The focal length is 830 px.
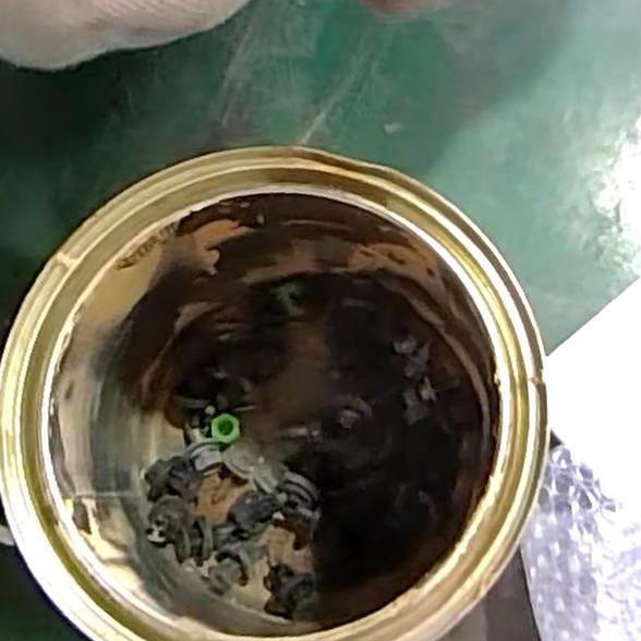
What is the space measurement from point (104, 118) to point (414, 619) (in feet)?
1.004

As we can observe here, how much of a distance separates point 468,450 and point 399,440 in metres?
0.033

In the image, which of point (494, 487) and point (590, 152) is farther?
point (590, 152)

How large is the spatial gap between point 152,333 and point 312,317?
7.1 cm

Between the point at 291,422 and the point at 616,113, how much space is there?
0.766ft

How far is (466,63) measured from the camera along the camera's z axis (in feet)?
1.436

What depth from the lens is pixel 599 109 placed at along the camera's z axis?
0.425 meters

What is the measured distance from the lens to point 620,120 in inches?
16.62

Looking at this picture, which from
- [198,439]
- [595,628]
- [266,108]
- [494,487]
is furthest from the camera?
[266,108]

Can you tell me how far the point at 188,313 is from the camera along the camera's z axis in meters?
0.383

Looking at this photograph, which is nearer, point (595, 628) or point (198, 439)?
point (595, 628)

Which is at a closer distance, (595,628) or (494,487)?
(494,487)

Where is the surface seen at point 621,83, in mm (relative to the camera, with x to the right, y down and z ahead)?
(162, -127, 428)

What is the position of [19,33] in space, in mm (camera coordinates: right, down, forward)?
(-87, -84, 255)

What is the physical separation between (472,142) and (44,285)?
9.81 inches

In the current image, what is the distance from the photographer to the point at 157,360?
38.8 centimetres

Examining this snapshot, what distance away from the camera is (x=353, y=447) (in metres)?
0.380

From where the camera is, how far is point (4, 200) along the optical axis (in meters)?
0.432

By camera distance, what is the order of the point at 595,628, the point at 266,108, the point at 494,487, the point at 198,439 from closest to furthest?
1. the point at 494,487
2. the point at 595,628
3. the point at 198,439
4. the point at 266,108

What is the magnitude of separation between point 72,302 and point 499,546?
14.6cm

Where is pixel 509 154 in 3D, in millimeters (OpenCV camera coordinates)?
(100, -87, 426)

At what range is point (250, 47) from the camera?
0.438m

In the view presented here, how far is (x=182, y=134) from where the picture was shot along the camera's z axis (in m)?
0.433
